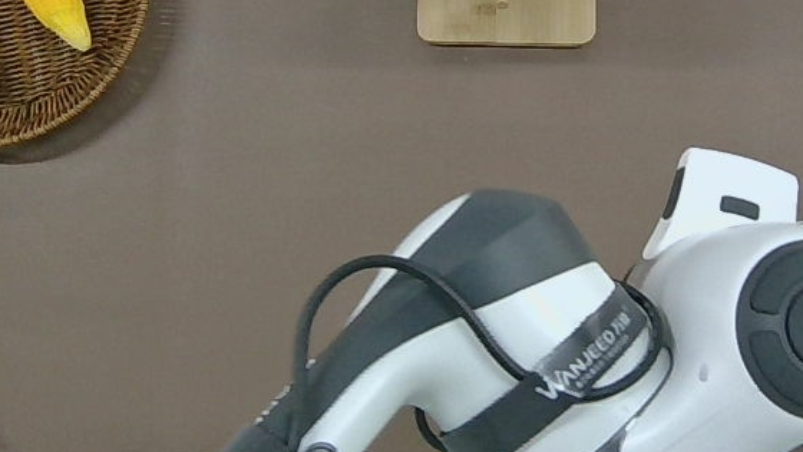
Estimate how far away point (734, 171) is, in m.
0.53
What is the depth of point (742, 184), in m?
0.53
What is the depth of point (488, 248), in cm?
39.1
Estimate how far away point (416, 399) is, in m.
0.41
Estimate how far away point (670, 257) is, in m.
0.48
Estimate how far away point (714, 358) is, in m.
0.37
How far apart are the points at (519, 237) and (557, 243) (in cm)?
1.8
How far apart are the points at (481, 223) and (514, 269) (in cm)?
2.3
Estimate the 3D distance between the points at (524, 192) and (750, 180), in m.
0.16
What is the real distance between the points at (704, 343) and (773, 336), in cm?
2.8
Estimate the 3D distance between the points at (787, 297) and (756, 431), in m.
0.05
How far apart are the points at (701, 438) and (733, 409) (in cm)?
1.8
